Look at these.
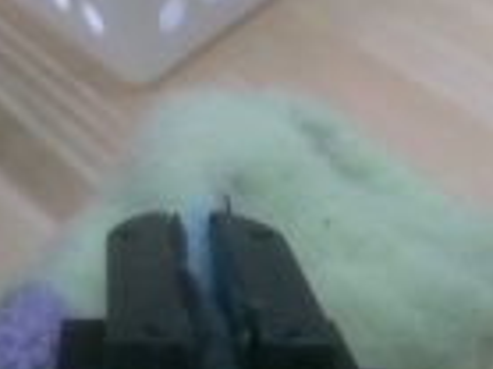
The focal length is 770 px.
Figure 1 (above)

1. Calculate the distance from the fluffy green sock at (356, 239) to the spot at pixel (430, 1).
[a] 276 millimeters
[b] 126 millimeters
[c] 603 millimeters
[b]
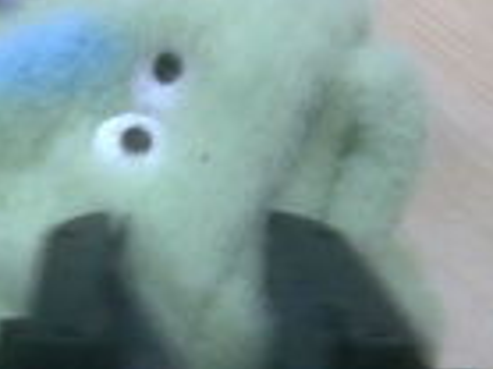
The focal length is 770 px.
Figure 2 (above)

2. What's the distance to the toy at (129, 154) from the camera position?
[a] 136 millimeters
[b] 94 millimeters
[b]
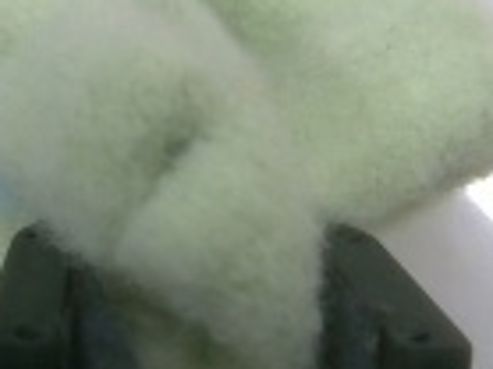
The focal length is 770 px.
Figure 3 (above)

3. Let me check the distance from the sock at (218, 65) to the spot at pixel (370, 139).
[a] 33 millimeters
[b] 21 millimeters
[b]
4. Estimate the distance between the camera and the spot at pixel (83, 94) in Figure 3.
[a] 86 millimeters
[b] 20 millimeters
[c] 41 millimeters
[a]
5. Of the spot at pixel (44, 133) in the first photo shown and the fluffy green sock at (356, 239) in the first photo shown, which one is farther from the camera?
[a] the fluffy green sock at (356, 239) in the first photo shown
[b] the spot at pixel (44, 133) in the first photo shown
[b]
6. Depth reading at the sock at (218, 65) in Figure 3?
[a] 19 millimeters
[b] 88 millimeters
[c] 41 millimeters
[b]
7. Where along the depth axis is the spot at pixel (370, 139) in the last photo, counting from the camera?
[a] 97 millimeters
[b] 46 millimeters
[a]
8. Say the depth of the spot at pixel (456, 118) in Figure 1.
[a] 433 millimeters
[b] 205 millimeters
[b]
